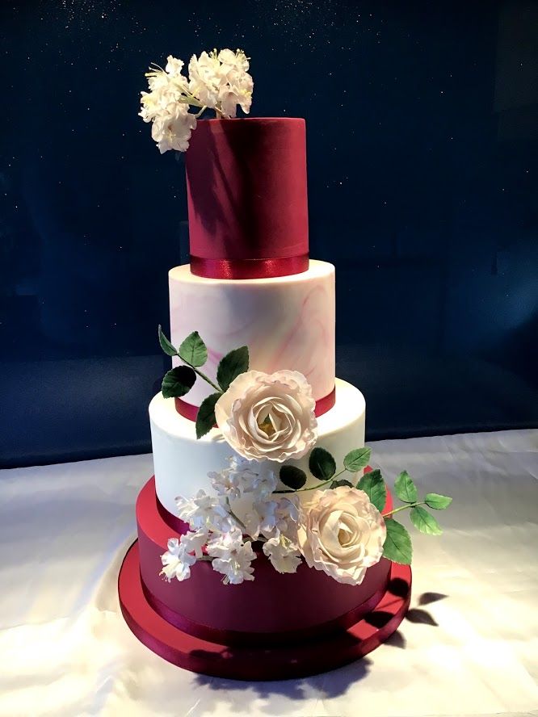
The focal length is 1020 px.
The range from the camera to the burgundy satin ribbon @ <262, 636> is 1.005 m.
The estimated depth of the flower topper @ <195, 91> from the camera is 0.967 m.
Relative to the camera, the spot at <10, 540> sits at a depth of 1.241 m.
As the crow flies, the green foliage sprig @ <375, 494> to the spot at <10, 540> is 0.494 m.
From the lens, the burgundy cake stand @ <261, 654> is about 0.998 m away.
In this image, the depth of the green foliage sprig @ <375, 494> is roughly 0.994 m.
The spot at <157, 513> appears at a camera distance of 1.085 m.
